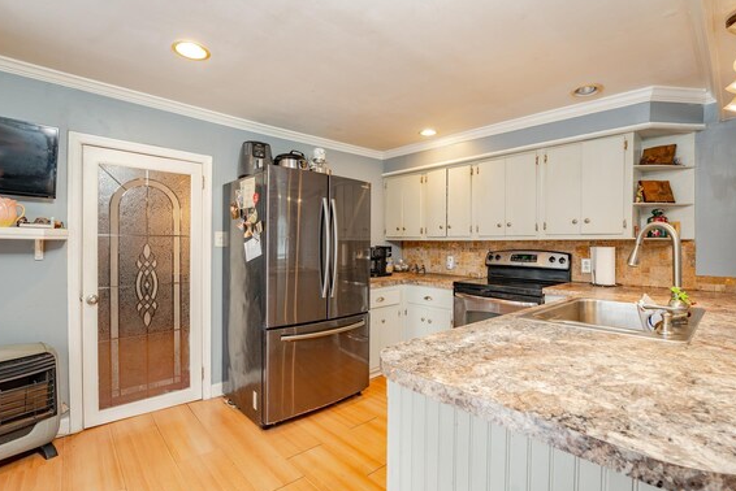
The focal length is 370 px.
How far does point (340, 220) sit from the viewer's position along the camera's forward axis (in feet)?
9.42

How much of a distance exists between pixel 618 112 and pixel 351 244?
7.01 feet

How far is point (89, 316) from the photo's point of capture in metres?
2.49

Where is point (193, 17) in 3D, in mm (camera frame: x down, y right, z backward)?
(-1051, -802, -1725)

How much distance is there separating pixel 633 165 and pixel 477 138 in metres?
1.25

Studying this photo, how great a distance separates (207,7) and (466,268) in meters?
3.06

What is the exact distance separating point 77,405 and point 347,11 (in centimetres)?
286

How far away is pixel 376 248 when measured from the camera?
403 cm

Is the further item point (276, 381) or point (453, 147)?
point (453, 147)

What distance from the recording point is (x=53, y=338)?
2.38 metres

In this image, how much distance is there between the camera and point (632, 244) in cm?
278

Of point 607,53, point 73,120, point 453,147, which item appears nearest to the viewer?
point 607,53

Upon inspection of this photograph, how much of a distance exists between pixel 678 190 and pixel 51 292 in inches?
168

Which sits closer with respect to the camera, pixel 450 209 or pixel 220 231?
pixel 220 231

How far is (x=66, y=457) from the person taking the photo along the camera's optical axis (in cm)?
218

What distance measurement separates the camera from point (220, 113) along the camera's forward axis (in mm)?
2992

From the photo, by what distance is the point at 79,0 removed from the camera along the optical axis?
5.35 feet

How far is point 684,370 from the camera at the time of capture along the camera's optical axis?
2.96ft

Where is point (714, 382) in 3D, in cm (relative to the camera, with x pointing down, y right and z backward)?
(31, 80, -82)

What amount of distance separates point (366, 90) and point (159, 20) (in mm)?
1221

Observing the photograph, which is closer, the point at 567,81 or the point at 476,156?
the point at 567,81

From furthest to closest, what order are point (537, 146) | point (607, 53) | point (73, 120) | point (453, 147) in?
point (453, 147) > point (537, 146) > point (73, 120) > point (607, 53)

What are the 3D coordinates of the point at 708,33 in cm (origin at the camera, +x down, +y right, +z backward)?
(-94, 151, -159)
